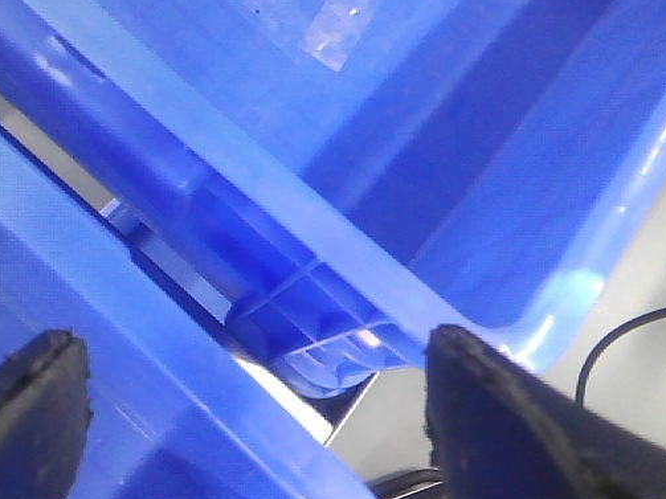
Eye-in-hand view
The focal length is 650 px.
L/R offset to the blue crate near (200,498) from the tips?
Roughly 2.0cm to the left for the blue crate near (200,498).
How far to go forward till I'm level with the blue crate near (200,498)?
13.2cm forward.
